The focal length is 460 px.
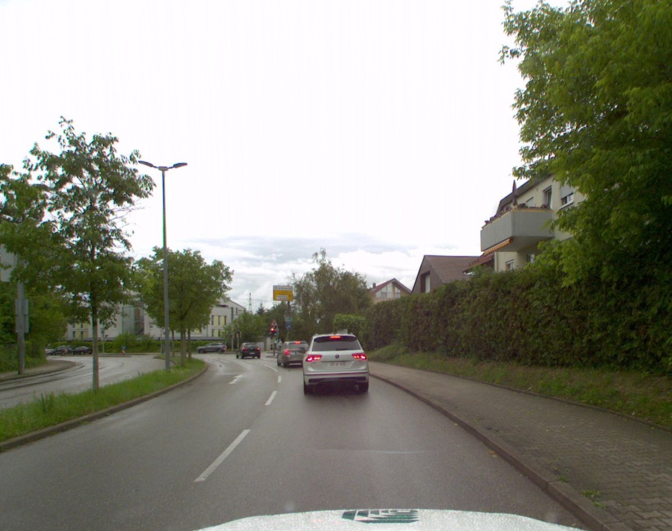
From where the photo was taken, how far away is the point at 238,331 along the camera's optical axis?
6444 cm

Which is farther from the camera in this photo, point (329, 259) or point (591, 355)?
point (329, 259)

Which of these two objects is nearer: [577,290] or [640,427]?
[640,427]

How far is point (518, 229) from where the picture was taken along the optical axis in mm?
21205

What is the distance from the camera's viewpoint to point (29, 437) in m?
7.59

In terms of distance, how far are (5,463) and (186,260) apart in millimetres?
16521

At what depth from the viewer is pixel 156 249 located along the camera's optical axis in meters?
23.2

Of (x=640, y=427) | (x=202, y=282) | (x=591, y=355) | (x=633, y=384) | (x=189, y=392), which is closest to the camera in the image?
(x=640, y=427)

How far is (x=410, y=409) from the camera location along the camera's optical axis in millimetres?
9141

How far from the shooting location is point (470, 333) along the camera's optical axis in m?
14.7

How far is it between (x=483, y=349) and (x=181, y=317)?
15.8 meters

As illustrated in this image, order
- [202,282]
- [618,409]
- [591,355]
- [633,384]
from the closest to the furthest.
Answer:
1. [618,409]
2. [633,384]
3. [591,355]
4. [202,282]

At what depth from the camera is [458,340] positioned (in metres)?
16.3

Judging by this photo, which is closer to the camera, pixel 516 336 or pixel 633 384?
pixel 633 384

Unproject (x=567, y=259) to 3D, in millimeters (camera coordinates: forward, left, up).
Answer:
(8437, -4367, 112)

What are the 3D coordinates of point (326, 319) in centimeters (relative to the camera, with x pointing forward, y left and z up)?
(4484, 78, -524)

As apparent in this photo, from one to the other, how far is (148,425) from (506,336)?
29.8 ft

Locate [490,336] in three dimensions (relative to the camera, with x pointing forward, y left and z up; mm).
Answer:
(13289, -4642, -2080)

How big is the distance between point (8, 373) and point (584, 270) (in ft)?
102

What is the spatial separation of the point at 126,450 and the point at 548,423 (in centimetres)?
624

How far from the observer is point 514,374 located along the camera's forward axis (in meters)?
11.3

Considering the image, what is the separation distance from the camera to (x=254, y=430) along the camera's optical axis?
7.63 metres

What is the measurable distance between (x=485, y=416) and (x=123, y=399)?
8.96 meters
